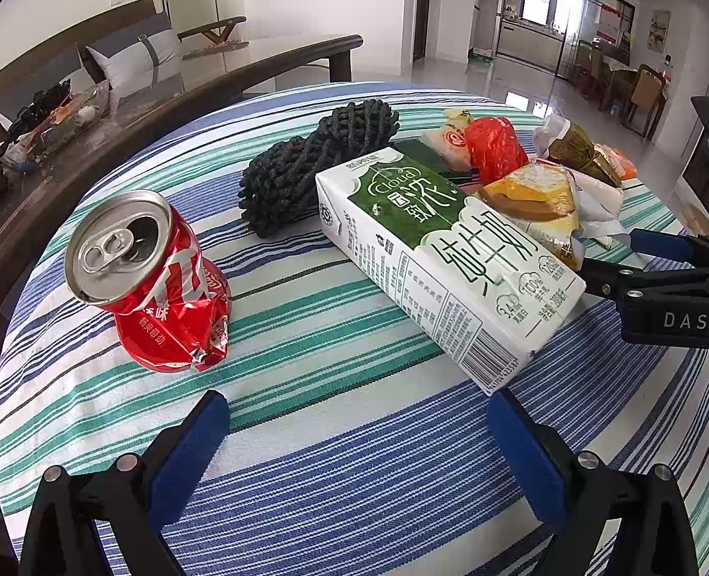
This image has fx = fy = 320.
1. In terms of depth, which comes first from the camera: the spot at (x=483, y=505) or the spot at (x=244, y=373)?
spot at (x=483, y=505)
2. What distance separates the green-and-white milk carton at (x=441, y=253) from the camera? [cm] Just the number.
10.7
3. Tell me how far into the scene the round striped table at (x=359, y=480) sits, measured from the camera. [cm] Just the number.
9.4
4. When you look at this picture and think about how far things are from the camera, which would you say is nearer, the spot at (x=549, y=466) or the crushed red can at (x=153, y=285)?
spot at (x=549, y=466)
5. Is the spot at (x=217, y=95) further away from the camera than the spot at (x=503, y=162)? (Y/N)
Y.
6. Estimate the camera's range to the spot at (x=140, y=378). [cm] Just the number.
11.5
7. I want to know how far the spot at (x=165, y=387) is from the camera. [cm] Just the number.
11.4
